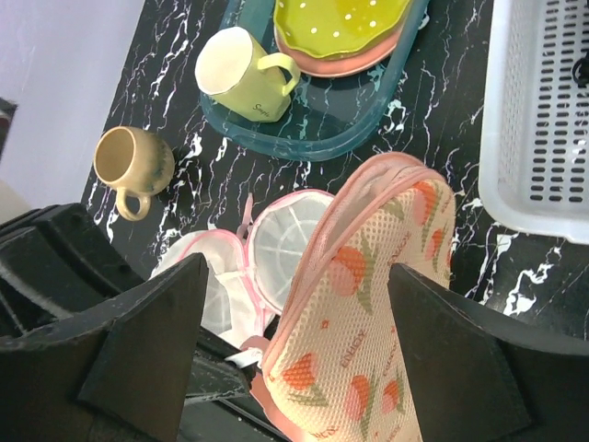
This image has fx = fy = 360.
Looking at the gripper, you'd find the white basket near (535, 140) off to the right in this shot.
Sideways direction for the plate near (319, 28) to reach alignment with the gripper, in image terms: left.
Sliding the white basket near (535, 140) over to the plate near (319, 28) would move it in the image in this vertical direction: up.
